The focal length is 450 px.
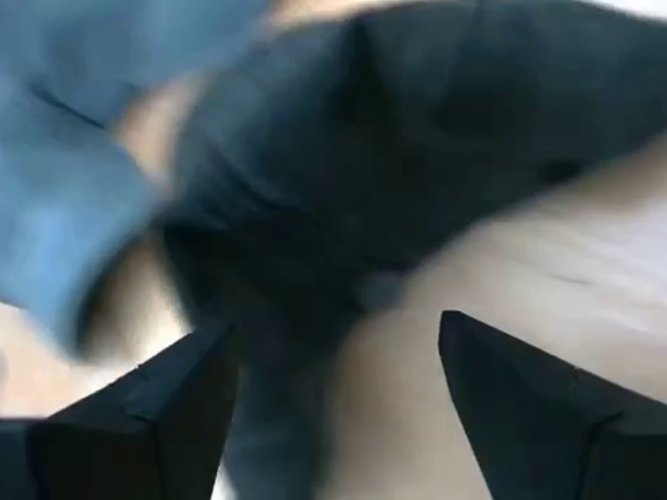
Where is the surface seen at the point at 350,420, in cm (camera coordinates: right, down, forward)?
(0.7, 6.8, 18.0)

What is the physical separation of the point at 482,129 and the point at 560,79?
0.026 metres

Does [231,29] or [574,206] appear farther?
[231,29]

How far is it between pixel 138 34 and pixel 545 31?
0.822ft

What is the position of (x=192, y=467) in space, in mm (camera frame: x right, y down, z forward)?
(-23, 36, 71)

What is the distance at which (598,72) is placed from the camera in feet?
0.447

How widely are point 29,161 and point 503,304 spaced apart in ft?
0.941

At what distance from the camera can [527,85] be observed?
145 millimetres

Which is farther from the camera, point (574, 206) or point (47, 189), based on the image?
point (47, 189)

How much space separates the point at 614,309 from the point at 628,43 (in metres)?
0.075

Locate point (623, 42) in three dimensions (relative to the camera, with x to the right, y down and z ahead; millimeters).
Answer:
(81, -59, 133)

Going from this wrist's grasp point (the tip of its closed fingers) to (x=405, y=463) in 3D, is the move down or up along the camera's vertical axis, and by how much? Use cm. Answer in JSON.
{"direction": "down", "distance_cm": 5.8}

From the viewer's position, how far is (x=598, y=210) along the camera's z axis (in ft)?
0.471

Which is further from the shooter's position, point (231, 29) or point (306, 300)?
point (231, 29)

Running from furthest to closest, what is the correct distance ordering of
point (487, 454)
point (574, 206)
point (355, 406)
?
point (355, 406) → point (574, 206) → point (487, 454)

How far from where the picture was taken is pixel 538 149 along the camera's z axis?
0.484ft

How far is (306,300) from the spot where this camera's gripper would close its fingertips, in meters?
0.079

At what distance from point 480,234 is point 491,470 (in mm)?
94

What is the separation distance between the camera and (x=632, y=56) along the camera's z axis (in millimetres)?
132

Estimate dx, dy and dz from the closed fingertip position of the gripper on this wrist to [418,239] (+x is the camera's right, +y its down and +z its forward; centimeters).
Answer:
(3.1, -2.3, 6.3)

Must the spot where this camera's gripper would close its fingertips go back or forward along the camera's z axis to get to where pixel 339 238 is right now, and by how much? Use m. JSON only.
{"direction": "forward", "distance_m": 0.073}

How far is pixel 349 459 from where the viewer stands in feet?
0.580

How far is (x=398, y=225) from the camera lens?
173mm

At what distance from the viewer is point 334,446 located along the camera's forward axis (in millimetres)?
181

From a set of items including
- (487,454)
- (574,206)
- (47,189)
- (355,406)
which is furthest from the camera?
(47,189)

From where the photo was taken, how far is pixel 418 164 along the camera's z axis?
0.545 ft

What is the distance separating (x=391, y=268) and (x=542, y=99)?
7.7 cm
